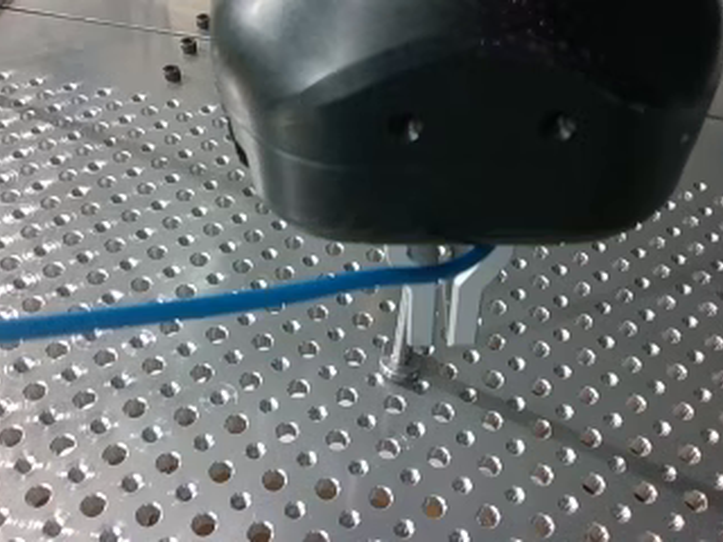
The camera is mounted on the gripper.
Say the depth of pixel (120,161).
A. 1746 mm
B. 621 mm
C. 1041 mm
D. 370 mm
D. 370 mm

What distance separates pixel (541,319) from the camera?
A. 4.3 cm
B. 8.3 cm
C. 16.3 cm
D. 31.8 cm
D. 31.8 cm

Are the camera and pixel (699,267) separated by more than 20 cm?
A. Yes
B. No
A. Yes

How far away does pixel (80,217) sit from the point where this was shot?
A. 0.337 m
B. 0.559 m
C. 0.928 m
A. 0.337 m

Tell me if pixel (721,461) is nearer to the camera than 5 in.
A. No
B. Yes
A. No

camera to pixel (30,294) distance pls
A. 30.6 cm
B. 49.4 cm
A. 30.6 cm

